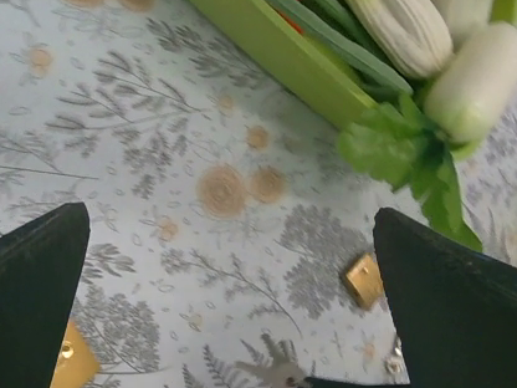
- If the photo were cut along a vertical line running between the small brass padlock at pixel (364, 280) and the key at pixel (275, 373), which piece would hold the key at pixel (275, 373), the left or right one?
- Left
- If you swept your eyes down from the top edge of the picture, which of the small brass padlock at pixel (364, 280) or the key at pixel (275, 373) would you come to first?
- The small brass padlock
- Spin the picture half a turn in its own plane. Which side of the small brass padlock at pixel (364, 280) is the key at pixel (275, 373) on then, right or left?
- Right
